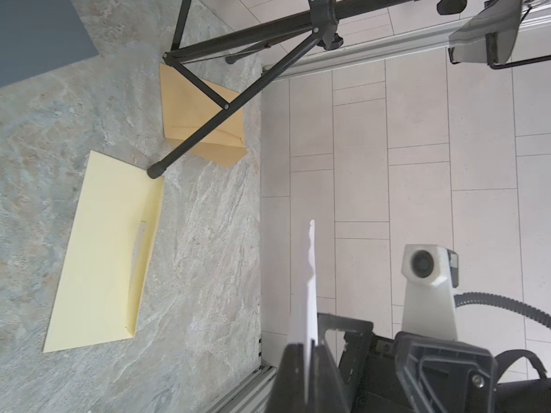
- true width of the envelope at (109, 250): 10.6 centimetres
